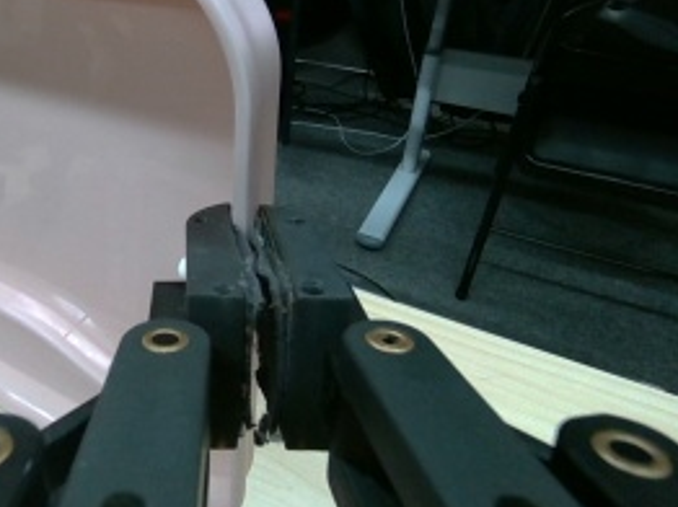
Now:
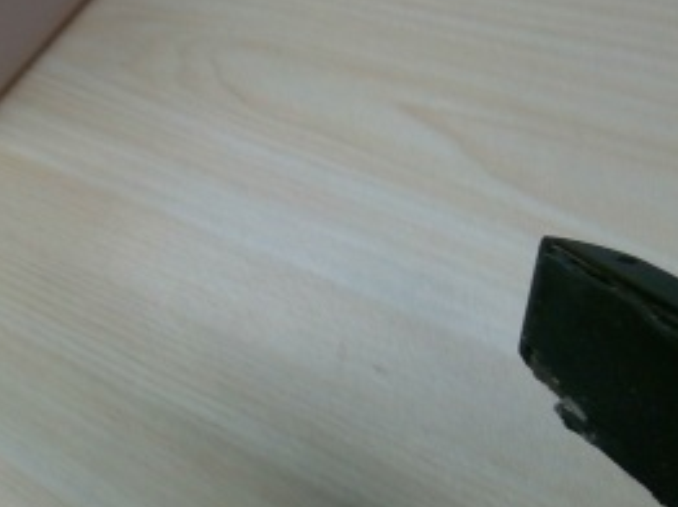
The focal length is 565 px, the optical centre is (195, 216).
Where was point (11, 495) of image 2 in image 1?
out of view
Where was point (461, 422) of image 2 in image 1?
out of view
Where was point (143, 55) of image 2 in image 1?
out of view
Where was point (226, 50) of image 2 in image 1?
out of view
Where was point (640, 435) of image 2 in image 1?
on the gripper
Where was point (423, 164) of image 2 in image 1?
out of view
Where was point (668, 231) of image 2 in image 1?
out of view
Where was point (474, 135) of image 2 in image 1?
out of view
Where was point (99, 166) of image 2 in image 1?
out of view
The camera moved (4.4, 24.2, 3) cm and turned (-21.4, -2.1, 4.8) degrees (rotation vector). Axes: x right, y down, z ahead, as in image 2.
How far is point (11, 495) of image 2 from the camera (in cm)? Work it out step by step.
In image 1: out of view, so can't triangulate
Depth ≈ 13.9 cm
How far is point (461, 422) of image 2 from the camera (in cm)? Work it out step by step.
In image 1: out of view, so can't triangulate
Depth ≈ 13.5 cm
